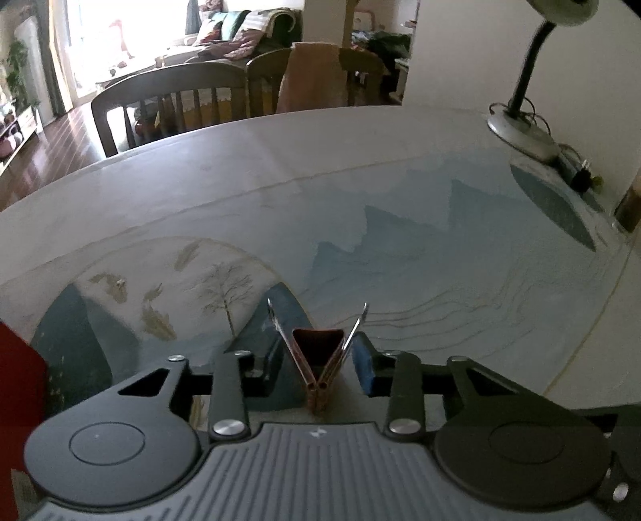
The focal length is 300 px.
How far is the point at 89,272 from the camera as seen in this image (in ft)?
0.688

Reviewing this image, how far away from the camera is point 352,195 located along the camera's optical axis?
0.291m

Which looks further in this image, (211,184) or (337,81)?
(337,81)

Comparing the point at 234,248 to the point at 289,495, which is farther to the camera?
the point at 234,248

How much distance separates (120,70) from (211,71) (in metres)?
2.821

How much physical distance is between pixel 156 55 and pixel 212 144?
3.740m

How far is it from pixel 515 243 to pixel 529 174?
0.695ft

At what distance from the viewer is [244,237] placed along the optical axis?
9.65 inches

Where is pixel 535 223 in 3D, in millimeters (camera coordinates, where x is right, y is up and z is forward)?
(266, 55, 295)

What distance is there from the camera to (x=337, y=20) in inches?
57.00

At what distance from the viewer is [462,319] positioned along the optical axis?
20.6cm

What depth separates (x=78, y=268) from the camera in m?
0.211

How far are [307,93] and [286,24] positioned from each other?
1.111 metres

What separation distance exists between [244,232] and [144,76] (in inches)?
27.69

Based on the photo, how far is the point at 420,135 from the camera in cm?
40.4

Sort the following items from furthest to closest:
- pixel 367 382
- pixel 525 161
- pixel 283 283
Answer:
pixel 525 161 → pixel 283 283 → pixel 367 382

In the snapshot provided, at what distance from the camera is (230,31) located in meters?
1.992

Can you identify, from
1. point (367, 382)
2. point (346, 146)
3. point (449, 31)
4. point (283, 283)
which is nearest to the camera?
point (367, 382)

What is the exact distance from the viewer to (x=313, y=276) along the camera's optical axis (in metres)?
0.224

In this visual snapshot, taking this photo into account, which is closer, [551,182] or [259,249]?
[259,249]

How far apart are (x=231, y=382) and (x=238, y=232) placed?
0.181 m

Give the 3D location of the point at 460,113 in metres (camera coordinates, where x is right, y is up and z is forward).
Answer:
(0.293, 0.318, 0.510)

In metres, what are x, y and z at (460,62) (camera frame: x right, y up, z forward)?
(0.457, 0.659, 0.717)
